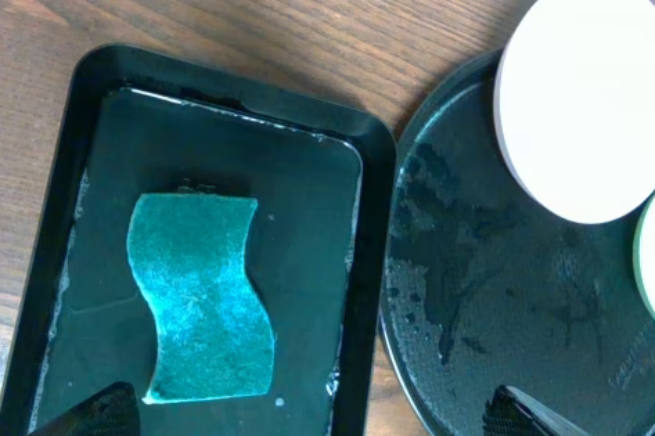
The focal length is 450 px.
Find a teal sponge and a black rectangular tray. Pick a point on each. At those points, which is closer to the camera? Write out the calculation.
Teal sponge: at (200, 299), depth: about 24.9 cm
Black rectangular tray: at (338, 277), depth: about 30.1 cm
Depths: 24.9 < 30.1
Closer: teal sponge
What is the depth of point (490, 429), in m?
0.095
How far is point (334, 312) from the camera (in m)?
0.299
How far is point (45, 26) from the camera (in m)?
0.261
